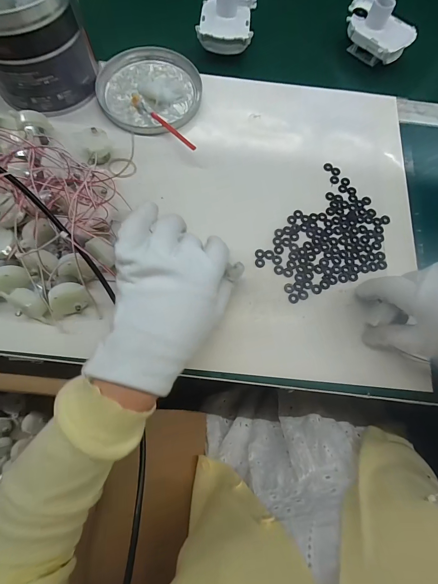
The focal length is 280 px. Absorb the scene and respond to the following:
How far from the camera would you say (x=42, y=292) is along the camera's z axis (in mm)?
260

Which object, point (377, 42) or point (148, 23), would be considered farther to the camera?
point (148, 23)

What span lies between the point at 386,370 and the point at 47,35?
49.1 centimetres

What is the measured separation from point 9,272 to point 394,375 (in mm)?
380

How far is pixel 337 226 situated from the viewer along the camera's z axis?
320 millimetres

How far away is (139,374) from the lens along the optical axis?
7.23 inches

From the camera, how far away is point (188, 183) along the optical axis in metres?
0.330

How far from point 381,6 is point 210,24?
22.1 cm

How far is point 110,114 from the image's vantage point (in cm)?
34.8

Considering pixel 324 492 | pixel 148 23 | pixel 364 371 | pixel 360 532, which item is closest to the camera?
pixel 360 532

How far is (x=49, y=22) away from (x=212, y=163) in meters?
0.214

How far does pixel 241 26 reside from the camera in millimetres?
371

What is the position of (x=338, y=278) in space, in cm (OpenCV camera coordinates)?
(12.8, -1.4, 30.1)

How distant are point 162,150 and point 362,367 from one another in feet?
1.078

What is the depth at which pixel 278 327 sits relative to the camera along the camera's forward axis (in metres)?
0.283

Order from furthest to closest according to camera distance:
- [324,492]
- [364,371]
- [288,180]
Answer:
1. [288,180]
2. [364,371]
3. [324,492]

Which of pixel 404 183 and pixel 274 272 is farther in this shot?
pixel 404 183

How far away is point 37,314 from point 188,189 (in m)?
0.205

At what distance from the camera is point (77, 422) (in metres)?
0.189

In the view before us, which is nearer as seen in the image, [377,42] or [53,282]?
[53,282]

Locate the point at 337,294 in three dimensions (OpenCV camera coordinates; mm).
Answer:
(125, 3, 296)

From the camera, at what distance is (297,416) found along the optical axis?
0.367 meters

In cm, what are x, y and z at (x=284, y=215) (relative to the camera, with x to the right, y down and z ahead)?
(7.5, -8.7, 32.0)
